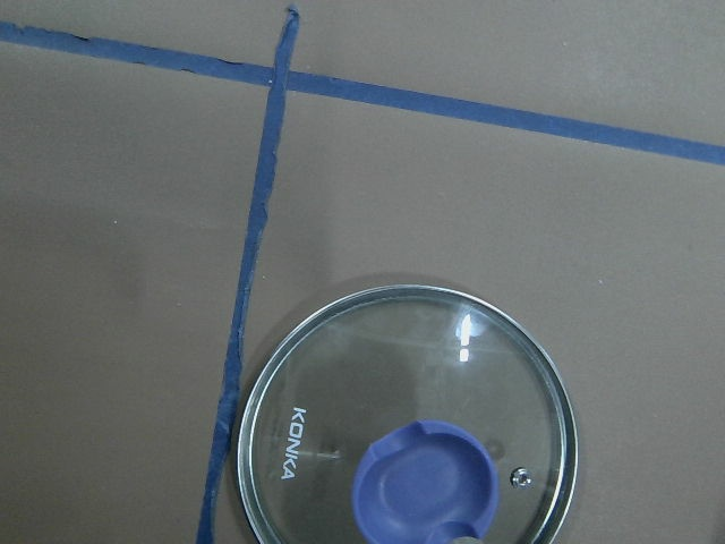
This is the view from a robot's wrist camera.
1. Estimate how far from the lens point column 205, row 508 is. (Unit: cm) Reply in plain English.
The depth is 27.1 centimeters.
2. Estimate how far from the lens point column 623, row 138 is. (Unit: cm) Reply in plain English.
The depth is 28.0 centimeters.
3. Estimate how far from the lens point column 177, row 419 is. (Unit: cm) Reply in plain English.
The depth is 27.0 centimeters.
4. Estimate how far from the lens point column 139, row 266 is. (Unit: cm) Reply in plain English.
The depth is 26.9 centimeters.
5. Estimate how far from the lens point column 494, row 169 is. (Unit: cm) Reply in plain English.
The depth is 27.7 centimeters.
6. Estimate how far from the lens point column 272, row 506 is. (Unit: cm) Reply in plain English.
The depth is 26.9 centimeters.
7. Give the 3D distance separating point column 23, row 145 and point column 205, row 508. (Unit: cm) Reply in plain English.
It comes to 20.7 centimeters.
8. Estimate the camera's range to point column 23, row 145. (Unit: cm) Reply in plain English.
26.6 centimeters, roughly.
